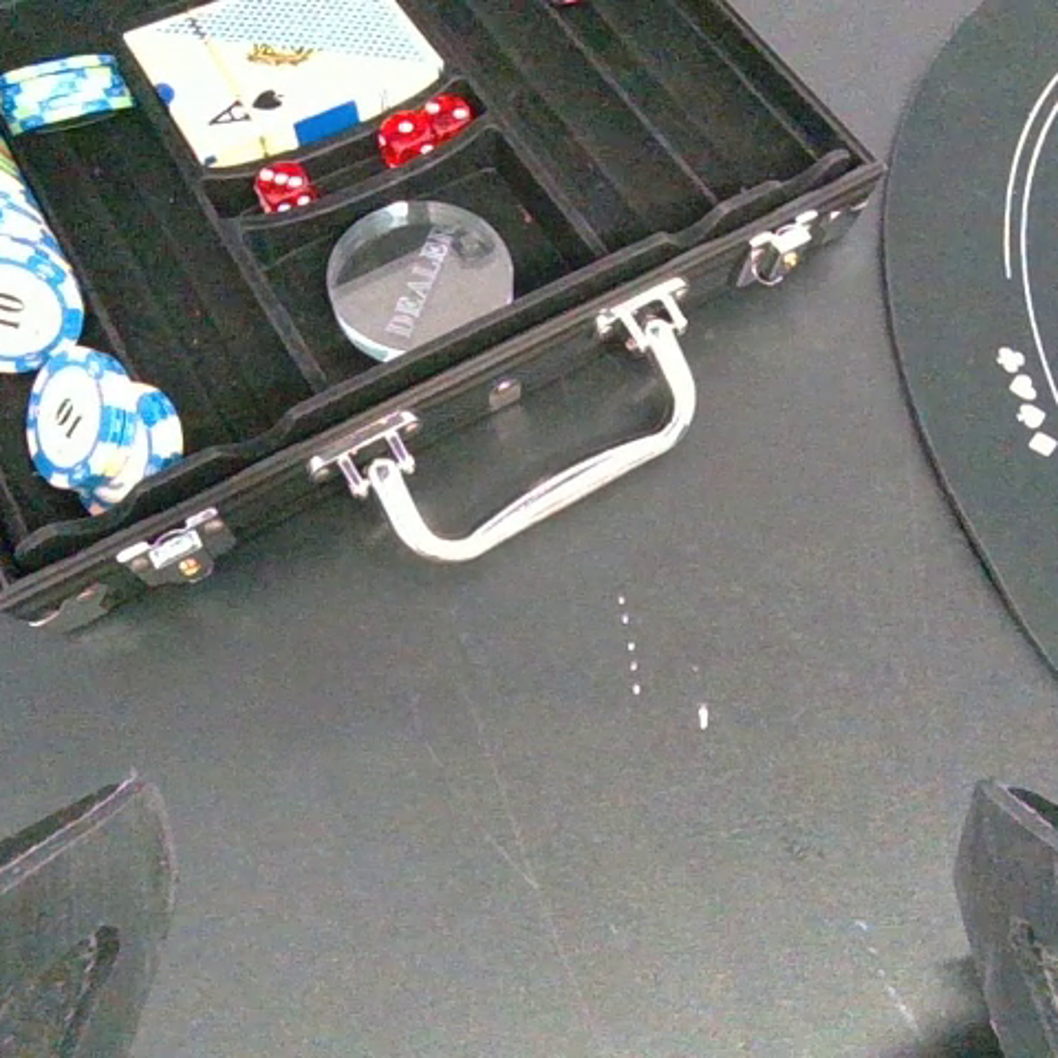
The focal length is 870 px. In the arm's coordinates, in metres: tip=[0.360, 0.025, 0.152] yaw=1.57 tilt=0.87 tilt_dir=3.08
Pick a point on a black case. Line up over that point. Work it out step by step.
Black case: at (653, 166)
Going straight down, the gripper lands at: (527, 882)
Gap right in the picture ≈ 0.038 m
Gap up in the picture ≈ 0.236 m
Picture right, in the arm's axes = (cos(yaw), sin(yaw)) = (cos(1.57), sin(1.57)) = (0.001, 1.000)
Picture up, in the arm's axes = (-sin(yaw), cos(yaw)) = (-1.000, 0.001)
Move = gap right * picture right + gap up * picture up = 0.038 * (0.001, 1.000) + 0.236 * (-1.000, 0.001) = (-0.236, 0.038) m
Goal = tip + move = (0.360, 0.025) + (-0.236, 0.038) = (0.124, 0.063) m
Length of the move = sqrt((-0.236)^2 + 0.038^2) = 0.239 m
Lined up before moving (within 0.02 m)? 0.239 >= 0.02, so no
